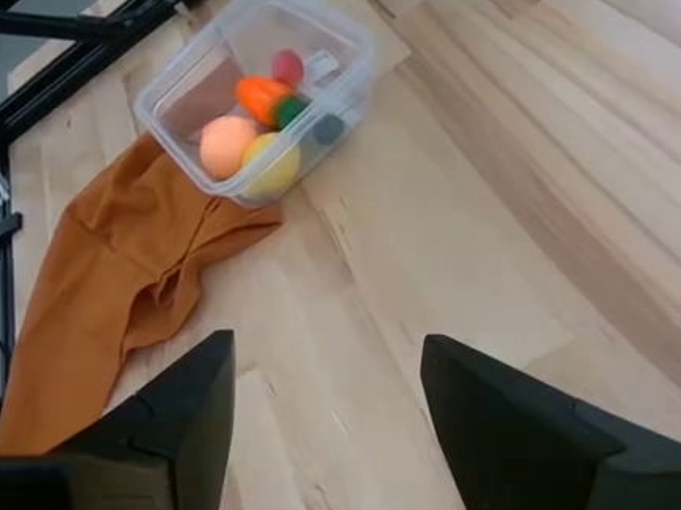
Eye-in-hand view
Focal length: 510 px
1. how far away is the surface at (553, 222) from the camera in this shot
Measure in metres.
Approx. 0.336 metres.
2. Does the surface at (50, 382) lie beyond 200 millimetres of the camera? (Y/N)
Y.
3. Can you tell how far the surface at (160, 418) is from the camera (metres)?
Approx. 0.065 metres.
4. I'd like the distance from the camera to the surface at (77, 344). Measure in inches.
Approx. 16.6 inches.
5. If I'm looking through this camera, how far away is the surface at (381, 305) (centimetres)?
Approx. 35.0 centimetres.
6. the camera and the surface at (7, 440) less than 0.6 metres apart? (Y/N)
Y.
